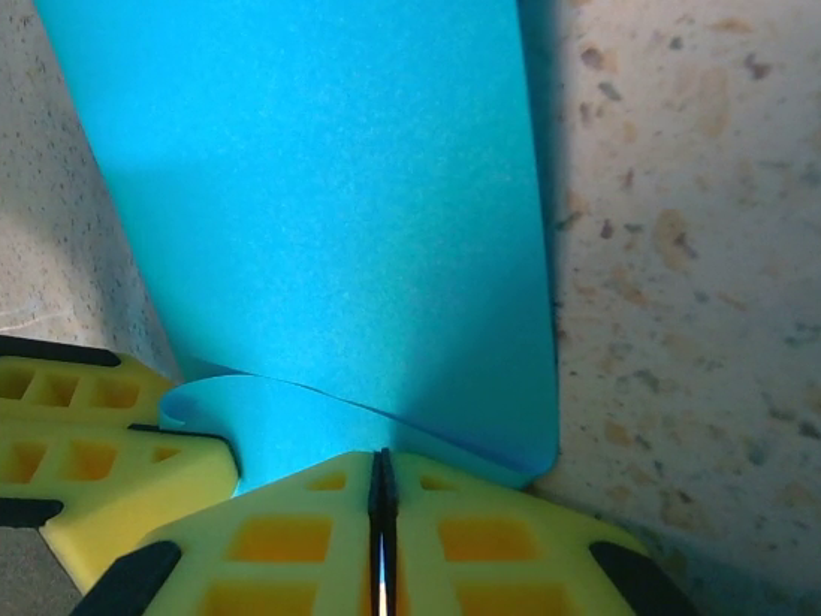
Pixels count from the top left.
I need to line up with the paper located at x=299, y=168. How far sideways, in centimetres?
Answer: 1.3 centimetres left to line up with the paper located at x=299, y=168.
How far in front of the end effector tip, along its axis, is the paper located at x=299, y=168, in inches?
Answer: Estimated 0.8 inches.
